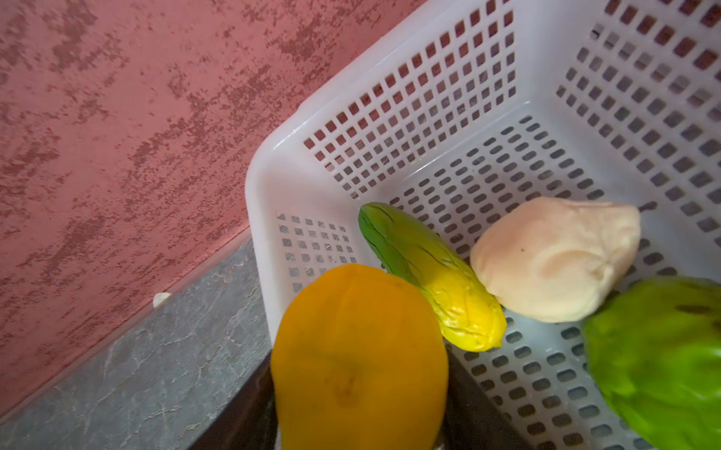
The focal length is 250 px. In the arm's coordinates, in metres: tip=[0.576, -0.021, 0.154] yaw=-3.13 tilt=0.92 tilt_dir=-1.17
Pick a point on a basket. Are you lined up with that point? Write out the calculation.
Basket: pixel (507, 102)
Spot straight below the gripper: (353, 362)
Error right in the image ≈ 0.089 m
Error up in the image ≈ 0.175 m
Image right, in the arm's axes = (cos(yaw), sin(yaw)) = (cos(-3.13), sin(-3.13)) = (-1.000, -0.012)
Image up, in the arm's axes = (-sin(yaw), cos(yaw)) = (0.012, -1.000)
Move = error right × image right + error up × image up = 0.089 × (-1.000, -0.012) + 0.175 × (0.012, -1.000) = (-0.087, -0.176) m
Goal = tip + move = (0.576, -0.021) + (-0.087, -0.176) = (0.489, -0.197) m
Length of the move = √((-0.087)² + (-0.176)²) = 0.196 m
Lined up (within 0.02 m)? 0.196 ≥ 0.02, so no
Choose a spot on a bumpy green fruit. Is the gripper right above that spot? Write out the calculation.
Bumpy green fruit: pixel (654, 333)
Spot straight below the gripper: (353, 362)
Error right in the image ≈ 0.110 m
Error up in the image ≈ 0.008 m
Image right, in the arm's axes = (cos(yaw), sin(yaw)) = (cos(-3.13), sin(-3.13)) = (-1.000, -0.012)
Image up, in the arm's axes = (-sin(yaw), cos(yaw)) = (0.012, -1.000)
Move = error right × image right + error up × image up = 0.110 × (-1.000, -0.012) + 0.008 × (0.012, -1.000) = (-0.110, -0.009) m
Goal = tip + move = (0.576, -0.021) + (-0.110, -0.009) = (0.466, -0.030) m
Length of the move = √((-0.110)² + (-0.009)²) = 0.110 m
Lined up (within 0.02 m)? 0.110 ≥ 0.02, so no
